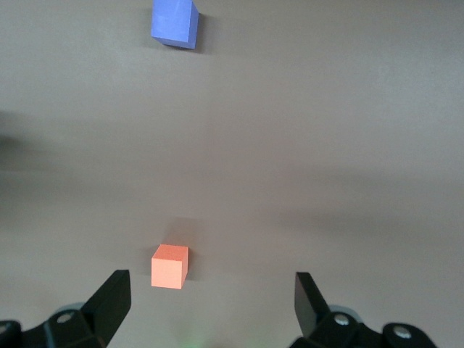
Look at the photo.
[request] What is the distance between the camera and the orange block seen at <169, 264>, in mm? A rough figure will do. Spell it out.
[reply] Five hundred forty-six millimetres.
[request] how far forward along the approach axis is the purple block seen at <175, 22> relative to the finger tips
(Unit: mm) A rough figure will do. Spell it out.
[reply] Three hundred one millimetres.
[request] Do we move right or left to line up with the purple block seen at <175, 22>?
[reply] Left.
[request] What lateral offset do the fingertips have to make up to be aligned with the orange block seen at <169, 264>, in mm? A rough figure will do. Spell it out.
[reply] One hundred twelve millimetres left.
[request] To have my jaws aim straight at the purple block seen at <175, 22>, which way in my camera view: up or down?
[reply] Up.
